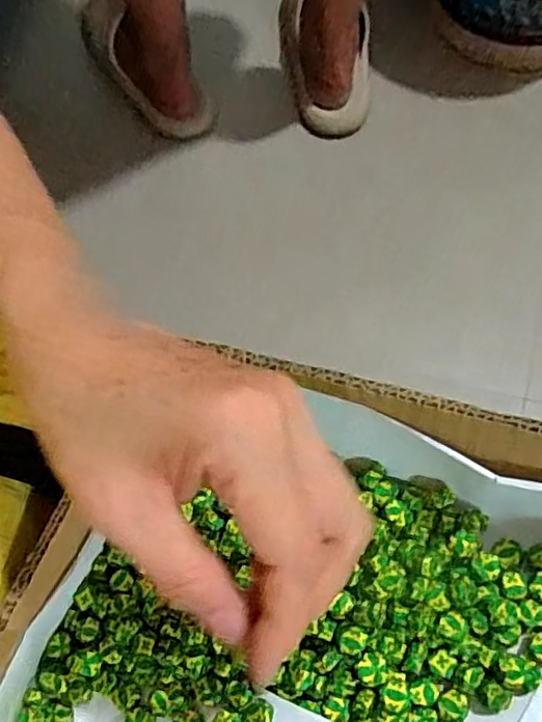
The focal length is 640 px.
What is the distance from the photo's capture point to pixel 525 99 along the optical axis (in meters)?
0.95

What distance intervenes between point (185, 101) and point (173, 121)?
43 mm

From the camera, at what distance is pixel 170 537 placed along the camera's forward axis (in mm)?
175

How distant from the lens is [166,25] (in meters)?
0.83

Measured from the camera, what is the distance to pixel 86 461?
6.96 inches

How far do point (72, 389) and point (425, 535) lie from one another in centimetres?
16.4

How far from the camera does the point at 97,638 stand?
0.877 feet

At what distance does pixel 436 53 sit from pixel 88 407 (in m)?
0.96

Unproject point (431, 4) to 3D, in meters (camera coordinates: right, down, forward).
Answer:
(0.211, -0.447, 0.957)

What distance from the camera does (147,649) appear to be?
0.846 feet

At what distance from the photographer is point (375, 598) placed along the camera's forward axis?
243 mm

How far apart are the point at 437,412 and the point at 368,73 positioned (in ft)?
2.56

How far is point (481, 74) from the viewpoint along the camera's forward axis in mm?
981

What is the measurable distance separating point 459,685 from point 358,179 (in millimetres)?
832

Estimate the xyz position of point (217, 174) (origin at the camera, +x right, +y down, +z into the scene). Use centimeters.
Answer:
(-7.8, -25.4, 100.9)

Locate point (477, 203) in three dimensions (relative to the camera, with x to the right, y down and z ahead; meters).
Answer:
(0.295, -0.208, 0.981)

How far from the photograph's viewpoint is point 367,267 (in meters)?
1.06

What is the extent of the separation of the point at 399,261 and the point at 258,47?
356 millimetres
